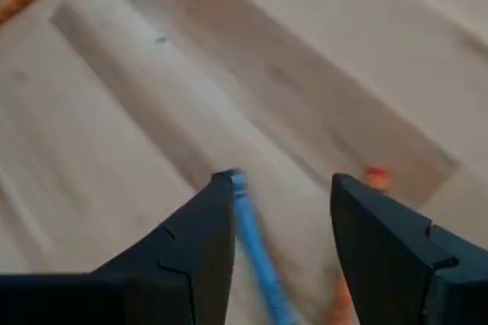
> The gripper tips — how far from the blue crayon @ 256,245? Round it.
The blue crayon @ 256,245 is located 0.07 m from the end effector's fingertips.
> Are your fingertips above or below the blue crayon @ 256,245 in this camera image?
In the camera image, the fingertips are above the blue crayon @ 256,245.
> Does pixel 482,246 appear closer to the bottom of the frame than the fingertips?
Yes.
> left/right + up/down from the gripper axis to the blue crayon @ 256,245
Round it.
Aligning the claw with the blue crayon @ 256,245 in the tool frame takes 0.01 m left and 0.05 m down.
